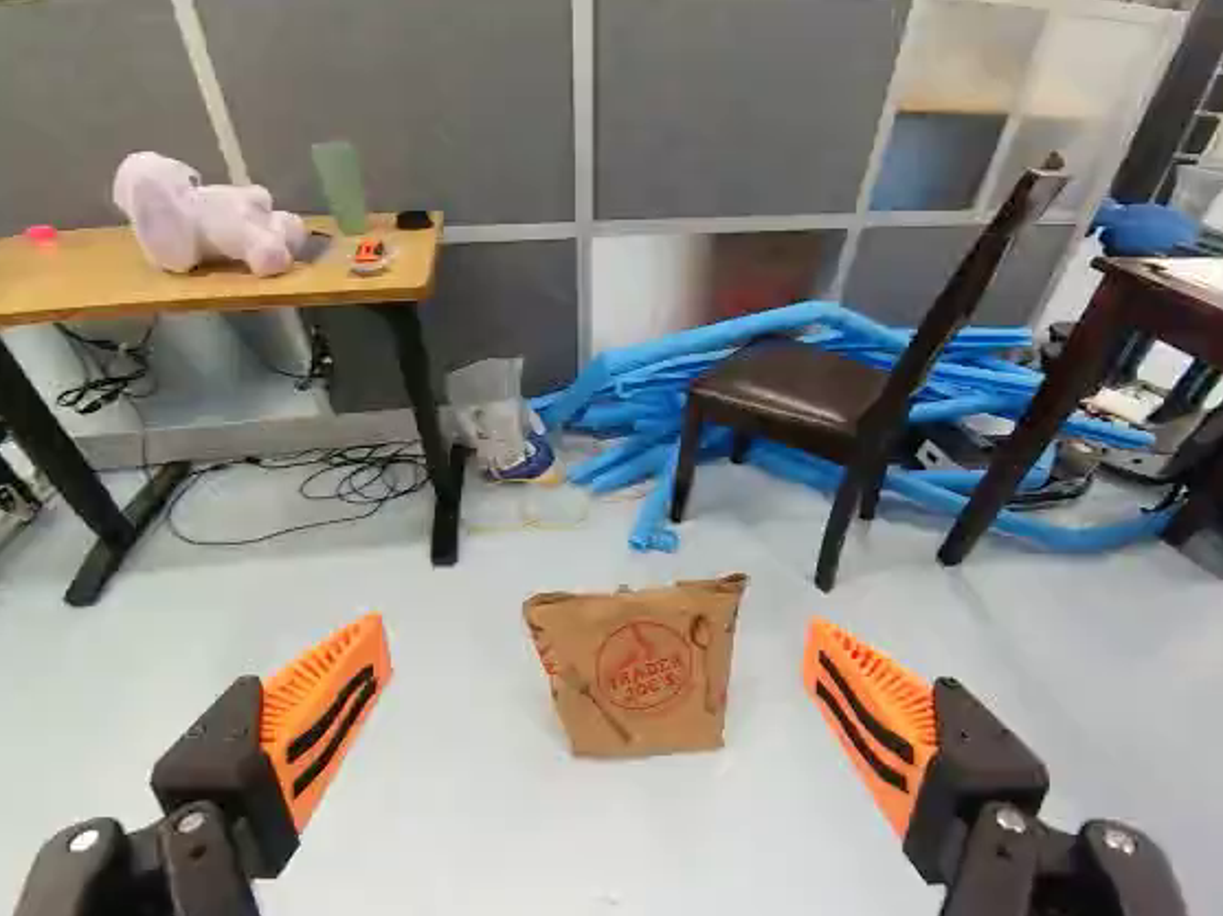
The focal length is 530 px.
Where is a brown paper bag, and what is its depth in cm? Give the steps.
Position in the image: (640, 673)
Edge pixels: (546, 679), (730, 661)
Span in pixels = √((730 − 546)² + (679 − 661)²) = 185 px
True span ≈ 33.2 cm
Depth = focal length × true span ÷ span in pixels = 530 × 33.2 ÷ 185 = 95.1 cm
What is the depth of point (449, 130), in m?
1.263
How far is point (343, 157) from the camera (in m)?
1.068
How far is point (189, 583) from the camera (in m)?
1.347
